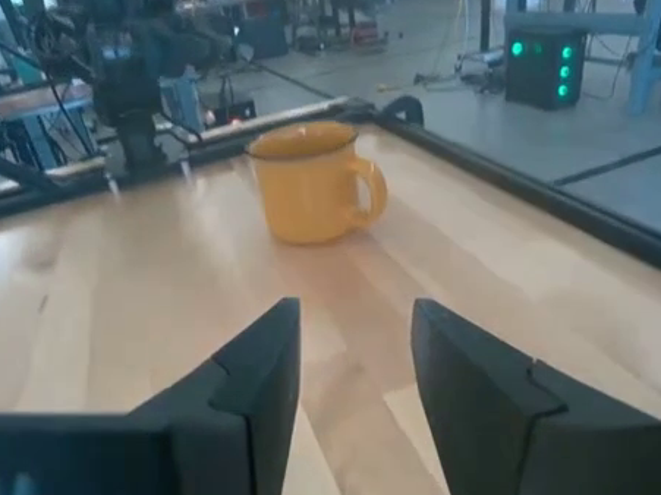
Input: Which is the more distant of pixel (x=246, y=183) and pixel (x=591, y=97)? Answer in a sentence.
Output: Of pixel (x=246, y=183) and pixel (x=591, y=97), the one with the larger depth is pixel (x=591, y=97).
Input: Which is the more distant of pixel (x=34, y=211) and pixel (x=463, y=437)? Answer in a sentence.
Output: Of pixel (x=34, y=211) and pixel (x=463, y=437), the one with the larger depth is pixel (x=34, y=211).
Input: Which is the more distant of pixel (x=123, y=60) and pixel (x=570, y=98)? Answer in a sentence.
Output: Of pixel (x=123, y=60) and pixel (x=570, y=98), the one with the larger depth is pixel (x=570, y=98).
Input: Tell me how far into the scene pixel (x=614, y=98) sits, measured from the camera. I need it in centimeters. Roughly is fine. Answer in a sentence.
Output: The camera sees pixel (x=614, y=98) at a depth of 350 cm.
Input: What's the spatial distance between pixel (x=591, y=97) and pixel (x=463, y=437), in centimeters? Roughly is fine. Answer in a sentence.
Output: The real-world distance between pixel (x=591, y=97) and pixel (x=463, y=437) is approximately 414 cm.
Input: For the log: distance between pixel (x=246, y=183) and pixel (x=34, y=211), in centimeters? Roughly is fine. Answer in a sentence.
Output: A straight line from pixel (x=246, y=183) to pixel (x=34, y=211) would be 32 cm long.
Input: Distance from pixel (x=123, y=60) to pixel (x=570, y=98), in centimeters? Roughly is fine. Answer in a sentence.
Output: The distance separating pixel (x=570, y=98) and pixel (x=123, y=60) is roughly 373 cm.
